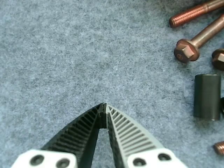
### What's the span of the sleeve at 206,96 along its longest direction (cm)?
3.3

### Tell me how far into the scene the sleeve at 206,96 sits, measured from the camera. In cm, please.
11.7

